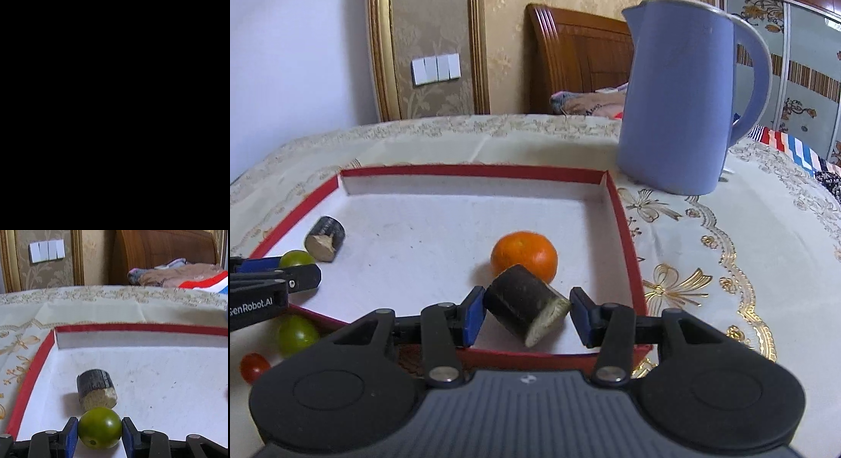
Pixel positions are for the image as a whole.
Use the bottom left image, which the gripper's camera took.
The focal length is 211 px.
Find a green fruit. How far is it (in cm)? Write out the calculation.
Position in the image: (99, 428)
Endpoints: (100, 407), (100, 449)
Size in pixels = 449 − 407 = 42 px
True size ≈ 2.9 cm
Depth = focal length × true size / size in pixels = 211 × 2.9 / 42 = 14.6 cm
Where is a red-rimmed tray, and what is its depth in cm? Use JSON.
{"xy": [34, 379], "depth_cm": 20.3}
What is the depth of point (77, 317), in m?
0.378
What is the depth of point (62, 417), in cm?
19.4
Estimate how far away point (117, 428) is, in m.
0.137
